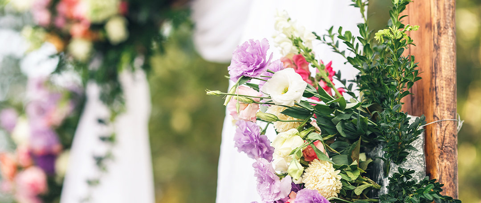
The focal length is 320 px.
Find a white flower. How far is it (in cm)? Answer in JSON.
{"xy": [289, 32], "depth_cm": 62.7}
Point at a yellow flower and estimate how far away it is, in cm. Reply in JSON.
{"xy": [323, 178], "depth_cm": 49.3}
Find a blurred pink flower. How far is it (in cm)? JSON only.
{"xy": [245, 107], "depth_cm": 54.5}
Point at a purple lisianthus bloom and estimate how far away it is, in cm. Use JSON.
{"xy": [250, 60], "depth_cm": 47.9}
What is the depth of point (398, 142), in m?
0.511
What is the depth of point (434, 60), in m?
0.577
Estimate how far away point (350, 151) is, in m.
0.549
